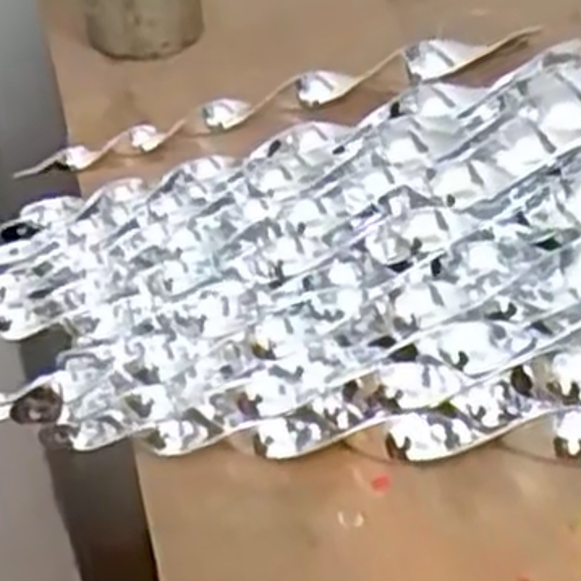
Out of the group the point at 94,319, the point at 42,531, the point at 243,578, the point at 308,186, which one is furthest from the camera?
the point at 42,531

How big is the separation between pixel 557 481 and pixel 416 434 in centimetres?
5.1

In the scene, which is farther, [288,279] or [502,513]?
[288,279]

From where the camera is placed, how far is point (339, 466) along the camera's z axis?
0.407m

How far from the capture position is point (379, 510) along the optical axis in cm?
39.8

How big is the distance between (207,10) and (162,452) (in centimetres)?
35.7

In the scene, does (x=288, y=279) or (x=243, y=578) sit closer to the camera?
(x=243, y=578)

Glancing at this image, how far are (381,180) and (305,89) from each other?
0.134 metres

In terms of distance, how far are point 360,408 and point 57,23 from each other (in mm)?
383

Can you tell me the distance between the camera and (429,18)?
69.6cm

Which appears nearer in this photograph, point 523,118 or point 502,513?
point 502,513

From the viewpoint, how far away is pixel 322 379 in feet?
1.342

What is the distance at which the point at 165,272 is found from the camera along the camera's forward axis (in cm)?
45.2

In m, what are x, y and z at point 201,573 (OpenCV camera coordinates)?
(-0.029, 0.091, 0.373)

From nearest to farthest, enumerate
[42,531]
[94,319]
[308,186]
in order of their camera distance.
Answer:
[94,319]
[308,186]
[42,531]

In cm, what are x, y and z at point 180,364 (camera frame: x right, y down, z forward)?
(-3.9, 2.6, 41.0)

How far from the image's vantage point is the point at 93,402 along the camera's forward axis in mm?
411

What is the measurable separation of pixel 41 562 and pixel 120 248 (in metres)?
0.519

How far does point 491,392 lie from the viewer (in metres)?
0.408

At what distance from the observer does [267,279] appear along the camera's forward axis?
45.1 cm

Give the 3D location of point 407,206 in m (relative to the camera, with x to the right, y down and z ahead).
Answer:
(0.046, -0.034, 0.454)

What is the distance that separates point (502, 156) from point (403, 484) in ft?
0.485

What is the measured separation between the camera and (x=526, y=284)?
418mm
